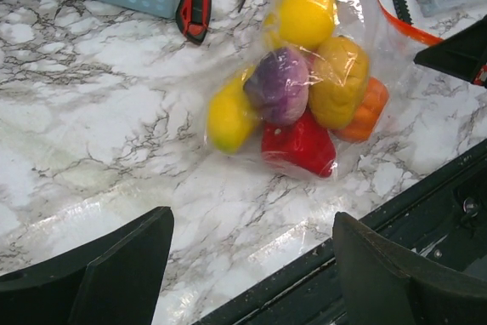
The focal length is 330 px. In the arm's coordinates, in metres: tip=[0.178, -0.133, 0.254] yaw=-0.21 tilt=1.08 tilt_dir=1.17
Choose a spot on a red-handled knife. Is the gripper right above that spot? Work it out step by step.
Red-handled knife: at (192, 16)
Spot straight below the gripper: (185, 230)
Gap right in the picture ~ -0.006 m, after correcting for the viewing angle (in raw pixels, the point is right of the landing spot)
Gap up in the picture ~ 0.249 m
Picture right, in the arm's axes = (cos(yaw), sin(yaw)) = (cos(-0.21), sin(-0.21)) = (0.978, -0.208)
Picture up, in the arm's axes = (-sin(yaw), cos(yaw)) = (0.208, 0.978)
Move = gap right * picture right + gap up * picture up = -0.006 * (0.978, -0.208) + 0.249 * (0.208, 0.978) = (0.046, 0.245) m
Goal = tip + move = (0.178, -0.133) + (0.046, 0.245) = (0.224, 0.112) m
Distance to move = sqrt(0.046**2 + 0.245**2) = 0.249 m
Lined up (within 0.02 m)? 0.249 >= 0.02, so no
